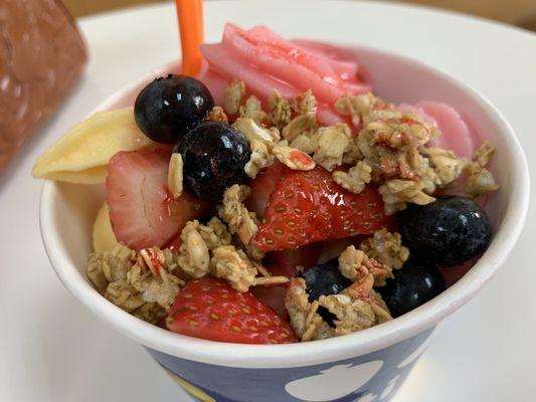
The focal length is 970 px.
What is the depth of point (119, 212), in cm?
21.5
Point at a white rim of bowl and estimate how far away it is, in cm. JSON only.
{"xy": [329, 345], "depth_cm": 18.9}
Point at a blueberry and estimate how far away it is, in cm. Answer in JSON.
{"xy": [445, 230], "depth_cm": 21.1}
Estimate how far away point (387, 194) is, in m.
0.214
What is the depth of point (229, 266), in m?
0.200
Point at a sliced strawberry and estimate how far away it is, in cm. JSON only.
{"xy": [315, 210], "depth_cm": 21.0}
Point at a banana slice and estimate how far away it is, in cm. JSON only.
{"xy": [91, 148], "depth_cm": 22.8}
